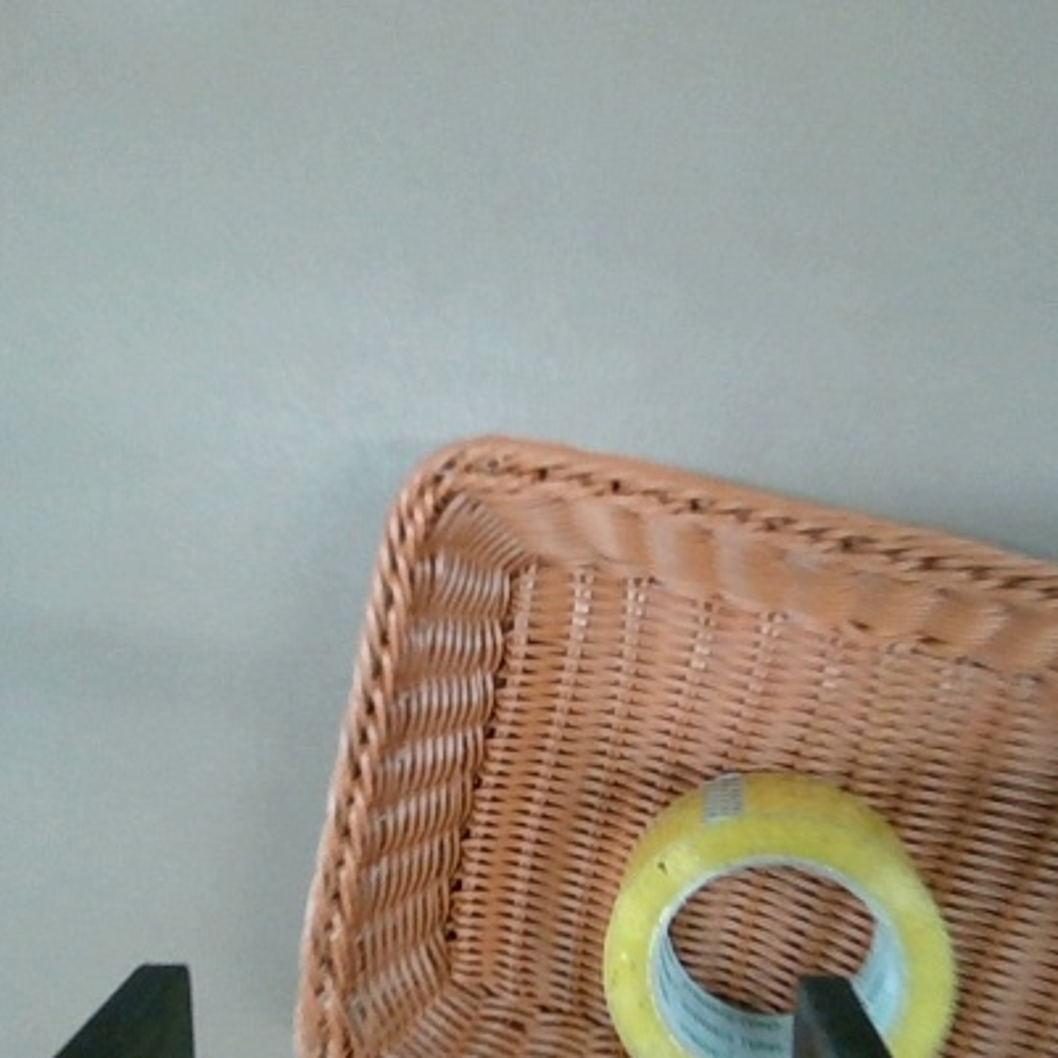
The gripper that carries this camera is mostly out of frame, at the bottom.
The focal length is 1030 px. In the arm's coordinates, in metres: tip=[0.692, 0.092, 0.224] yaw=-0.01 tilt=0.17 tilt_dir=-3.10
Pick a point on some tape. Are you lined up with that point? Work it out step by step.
Tape: at (713, 1054)
Where the gripper would land: (633, 752)
Gap right in the picture ≈ 0.030 m
Gap up in the picture ≈ -0.099 m
Picture right, in the arm's axes = (cos(yaw), sin(yaw)) = (cos(-0.01), sin(-0.01)) = (1.000, -0.010)
Picture up, in the arm's axes = (-sin(yaw), cos(yaw)) = (0.010, 1.000)
Move = gap right × picture right + gap up × picture up = 0.030 × (1.000, -0.010) + (-0.099) × (0.010, 1.000) = (0.029, -0.099) m
New position = tip + move = (0.692, 0.092) + (0.029, -0.099) = (0.721, -0.007) m
Distance to move = √(0.029² + (-0.099)²) = 0.103 m
Lined up (within 0.02 m)? 0.103 ≥ 0.02, so no
